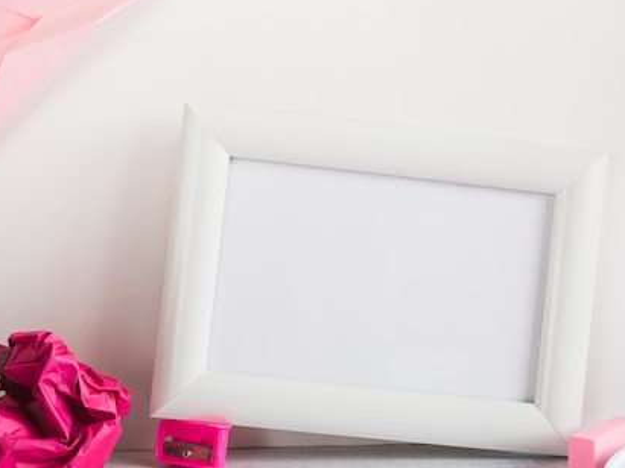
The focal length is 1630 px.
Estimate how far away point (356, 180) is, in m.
0.683
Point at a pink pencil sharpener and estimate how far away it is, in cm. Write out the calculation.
Pixel: (192, 444)
Endpoints: (155, 441), (227, 447)
Span in pixels = sqrt((227 - 155)^2 + (447 - 441)^2) = 72 px
True span ≈ 2.9 cm
Depth = focal length * true span / span in pixels = 1630 * 2.9 / 72 = 65.7 cm
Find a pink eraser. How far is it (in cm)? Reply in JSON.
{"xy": [601, 445], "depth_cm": 67.8}
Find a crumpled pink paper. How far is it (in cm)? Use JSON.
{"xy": [38, 423], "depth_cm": 61.9}
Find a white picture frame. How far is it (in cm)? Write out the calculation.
Pixel: (374, 403)
Endpoints: (169, 262), (589, 303)
Span in pixels = sqrt((589 - 169)^2 + (303 - 262)^2) = 422 px
True span ≈ 17.5 cm
Depth = focal length * true span / span in pixels = 1630 * 17.5 / 422 = 67.6 cm
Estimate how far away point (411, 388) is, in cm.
68.2
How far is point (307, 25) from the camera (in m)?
0.709
